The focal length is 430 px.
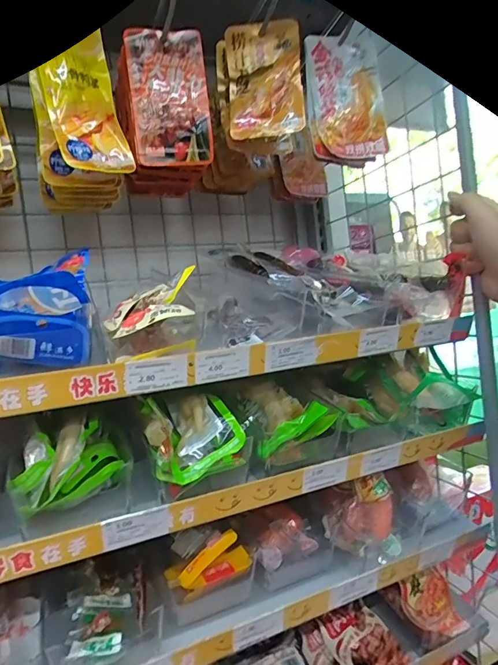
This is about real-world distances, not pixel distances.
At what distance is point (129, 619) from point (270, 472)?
180 mm

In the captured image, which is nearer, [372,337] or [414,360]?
[372,337]

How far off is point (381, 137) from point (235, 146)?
0.676ft

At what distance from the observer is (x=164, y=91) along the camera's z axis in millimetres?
505

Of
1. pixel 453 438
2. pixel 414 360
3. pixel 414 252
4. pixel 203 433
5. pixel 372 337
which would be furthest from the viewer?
pixel 414 252

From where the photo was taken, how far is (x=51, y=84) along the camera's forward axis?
0.440 m

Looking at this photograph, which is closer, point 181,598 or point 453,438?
point 181,598

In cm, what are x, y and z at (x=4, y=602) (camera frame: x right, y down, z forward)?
(-22.9, 25.3, 40.3)

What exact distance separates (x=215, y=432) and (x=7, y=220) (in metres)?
0.469

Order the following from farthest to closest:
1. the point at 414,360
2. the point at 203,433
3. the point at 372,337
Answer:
1. the point at 414,360
2. the point at 372,337
3. the point at 203,433

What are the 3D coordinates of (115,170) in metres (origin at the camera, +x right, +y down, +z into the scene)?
(-0.147, -0.178, 0.473)

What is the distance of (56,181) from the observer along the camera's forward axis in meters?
0.477

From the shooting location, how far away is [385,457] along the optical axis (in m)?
0.460

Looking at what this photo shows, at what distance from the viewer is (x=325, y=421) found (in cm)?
44.4

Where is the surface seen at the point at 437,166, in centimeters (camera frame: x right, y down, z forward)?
(23.9, -21.0, 54.3)

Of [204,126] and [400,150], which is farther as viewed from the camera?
[400,150]

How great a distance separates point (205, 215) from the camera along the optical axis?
73.9cm

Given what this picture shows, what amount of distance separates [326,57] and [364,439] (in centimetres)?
48.5

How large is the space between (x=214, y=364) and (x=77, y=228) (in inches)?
15.68

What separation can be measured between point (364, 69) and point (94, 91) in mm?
349

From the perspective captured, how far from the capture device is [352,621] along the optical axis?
527 mm

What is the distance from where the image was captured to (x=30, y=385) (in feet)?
1.077

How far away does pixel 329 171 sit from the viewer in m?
0.730
